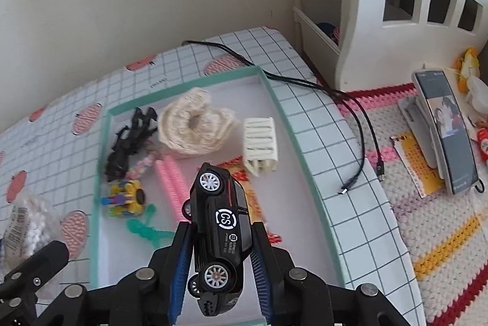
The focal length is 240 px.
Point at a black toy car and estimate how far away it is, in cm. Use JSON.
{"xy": [217, 210], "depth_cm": 10.8}
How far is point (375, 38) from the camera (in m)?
0.210
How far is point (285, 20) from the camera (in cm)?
47.4
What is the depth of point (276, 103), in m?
0.272
